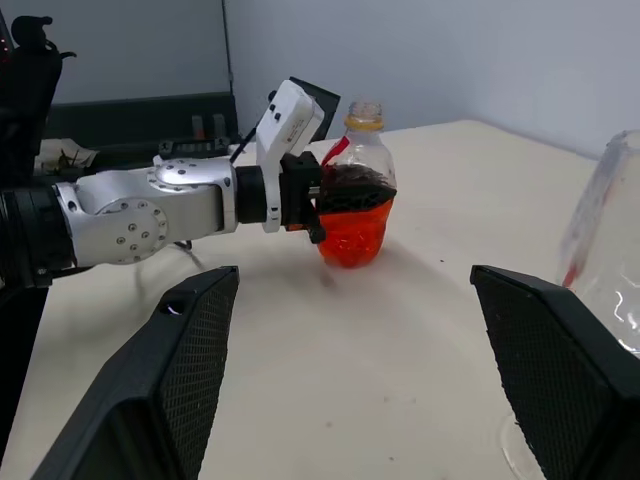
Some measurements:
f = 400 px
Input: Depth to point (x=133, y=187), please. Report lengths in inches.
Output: Looking through the camera, point (x=133, y=187) is about 10.9 inches away.
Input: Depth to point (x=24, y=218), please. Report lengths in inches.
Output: Looking through the camera, point (x=24, y=218) is about 9.5 inches away.
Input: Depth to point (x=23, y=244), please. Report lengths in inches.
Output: Looking through the camera, point (x=23, y=244) is about 9.5 inches away.
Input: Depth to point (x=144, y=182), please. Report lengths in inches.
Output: Looking through the camera, point (x=144, y=182) is about 11.4 inches away.
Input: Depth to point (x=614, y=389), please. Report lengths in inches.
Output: Looking through the camera, point (x=614, y=389) is about 2.3 inches away.
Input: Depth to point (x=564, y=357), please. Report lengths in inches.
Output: Looking through the camera, point (x=564, y=357) is about 2.7 inches away.
